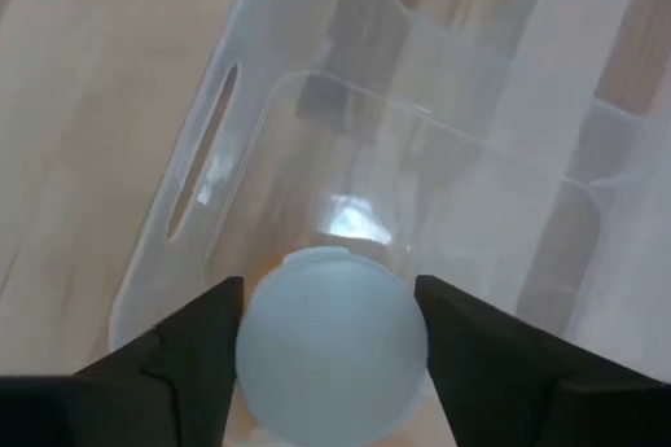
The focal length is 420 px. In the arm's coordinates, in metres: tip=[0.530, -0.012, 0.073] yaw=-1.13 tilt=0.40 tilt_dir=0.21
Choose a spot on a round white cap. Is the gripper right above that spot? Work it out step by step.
Round white cap: at (328, 327)
Going straight down, the gripper lands at: (330, 290)
Error right in the image ≈ -0.003 m
Error up in the image ≈ -0.006 m
Image right, in the arm's axes = (cos(yaw), sin(yaw)) = (cos(-1.13), sin(-1.13)) = (0.427, -0.904)
Image up, in the arm's axes = (-sin(yaw), cos(yaw)) = (0.904, 0.427)
Move = error right * image right + error up * image up = -0.003 * (0.427, -0.904) + (-0.006) * (0.904, 0.427) = (-0.007, 0.000) m
New position = tip + move = (0.530, -0.012) + (-0.007, 0.000) = (0.523, -0.012) m
Length of the move = sqrt((-0.007)^2 + 0.000^2) = 0.007 m
Lined up (within 0.02 m)? 0.007 < 0.02, so yes
